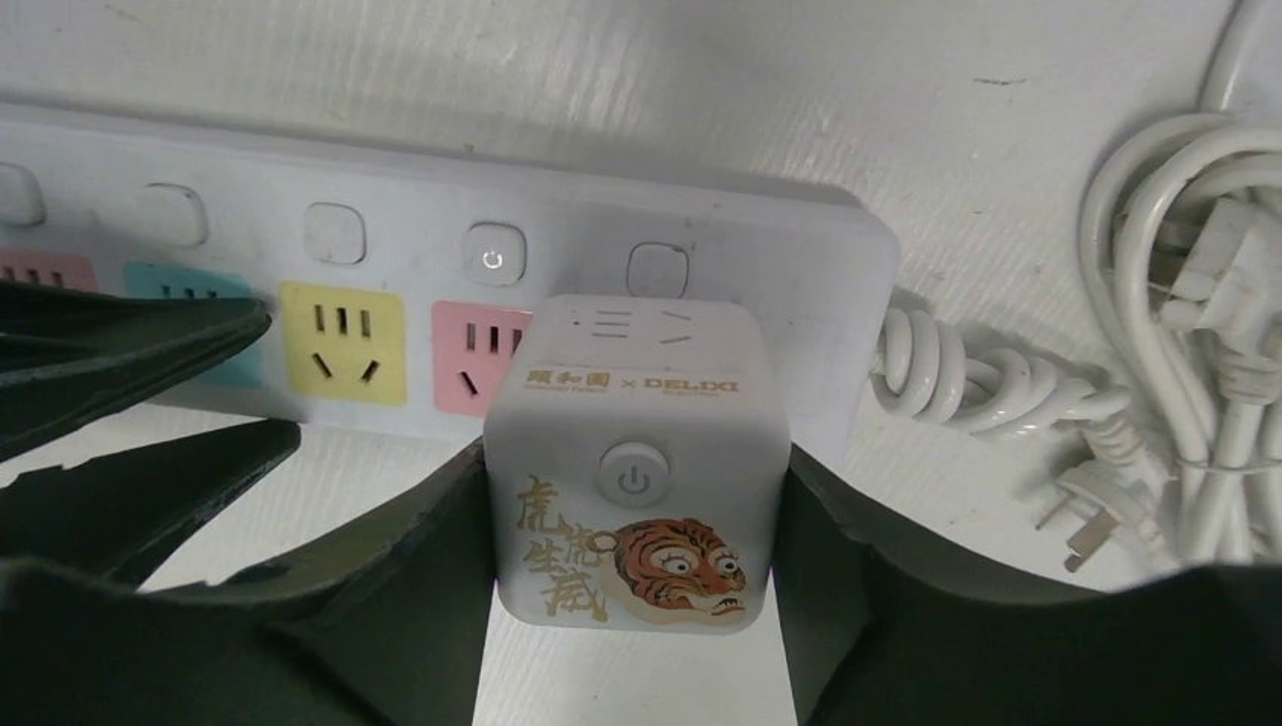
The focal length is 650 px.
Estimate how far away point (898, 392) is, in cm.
18.2
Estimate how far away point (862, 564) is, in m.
0.078
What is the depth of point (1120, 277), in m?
0.169
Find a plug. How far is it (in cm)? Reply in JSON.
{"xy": [634, 454], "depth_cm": 11.4}
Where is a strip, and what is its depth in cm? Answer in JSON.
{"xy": [392, 227], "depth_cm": 15.9}
